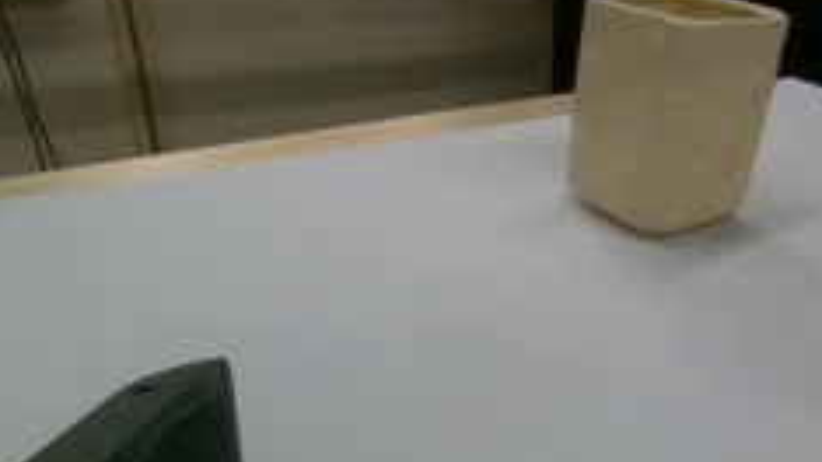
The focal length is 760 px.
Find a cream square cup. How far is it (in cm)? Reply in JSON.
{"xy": [683, 47], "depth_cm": 34.2}
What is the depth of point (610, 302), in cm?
34.2
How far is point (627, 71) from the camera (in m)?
0.364
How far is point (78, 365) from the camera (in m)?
0.277
